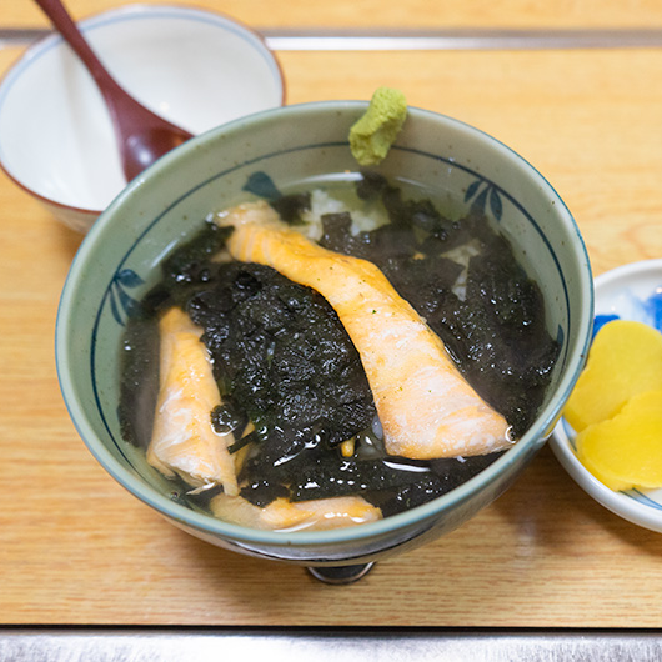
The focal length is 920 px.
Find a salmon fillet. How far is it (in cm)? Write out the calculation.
Pixel: (379, 340)
Endpoints: (249, 202), (486, 452)
Size in pixels = √((486 − 249)² + (452 − 202)²) = 344 px
Actual size ≈ 10.1 cm
Depth = focal length × actual size ÷ size in pixels = 920 × 10.1 ÷ 344 = 27.0 cm
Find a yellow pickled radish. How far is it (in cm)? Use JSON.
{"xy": [647, 444], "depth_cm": 28.8}
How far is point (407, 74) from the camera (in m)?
0.41
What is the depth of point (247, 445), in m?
0.27
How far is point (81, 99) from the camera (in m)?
0.40
